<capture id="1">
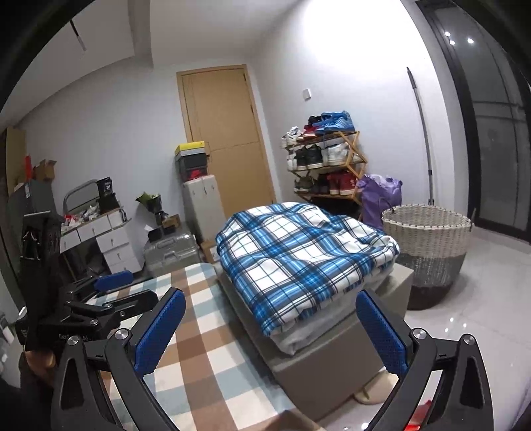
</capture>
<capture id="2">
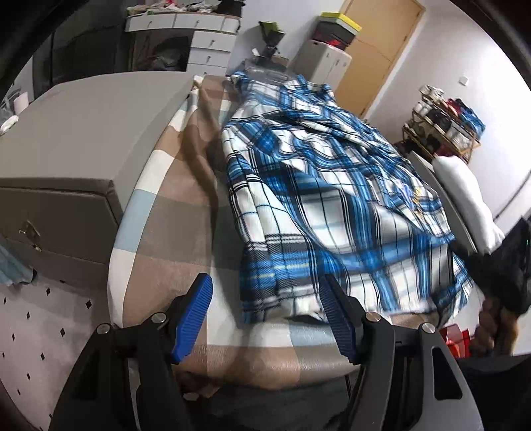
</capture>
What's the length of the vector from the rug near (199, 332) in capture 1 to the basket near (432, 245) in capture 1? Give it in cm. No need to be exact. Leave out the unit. 78
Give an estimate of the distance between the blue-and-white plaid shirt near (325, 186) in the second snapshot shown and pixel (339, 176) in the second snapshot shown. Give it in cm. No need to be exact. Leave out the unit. 8
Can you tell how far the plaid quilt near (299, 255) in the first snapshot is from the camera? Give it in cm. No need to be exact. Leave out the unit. 30
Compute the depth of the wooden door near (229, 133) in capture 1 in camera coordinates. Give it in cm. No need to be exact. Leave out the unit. 196
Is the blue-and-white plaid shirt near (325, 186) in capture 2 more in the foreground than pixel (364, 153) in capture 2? Yes.
